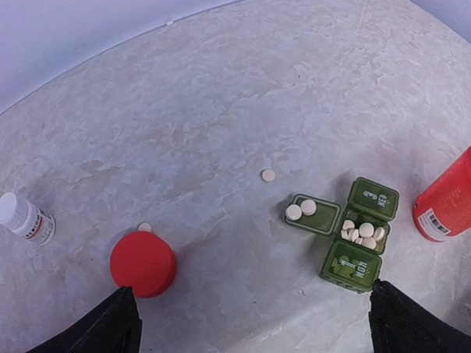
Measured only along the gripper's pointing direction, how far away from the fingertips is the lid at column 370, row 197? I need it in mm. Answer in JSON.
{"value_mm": 110}

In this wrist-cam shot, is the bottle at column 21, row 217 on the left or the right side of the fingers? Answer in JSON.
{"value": "left"}

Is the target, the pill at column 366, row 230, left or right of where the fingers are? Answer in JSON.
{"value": "right"}

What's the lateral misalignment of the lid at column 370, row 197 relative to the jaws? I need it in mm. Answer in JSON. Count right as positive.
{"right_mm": 94}

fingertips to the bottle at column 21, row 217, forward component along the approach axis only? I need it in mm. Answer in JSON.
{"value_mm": 75}

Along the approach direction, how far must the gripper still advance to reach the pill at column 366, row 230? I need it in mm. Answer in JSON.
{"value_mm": 96}

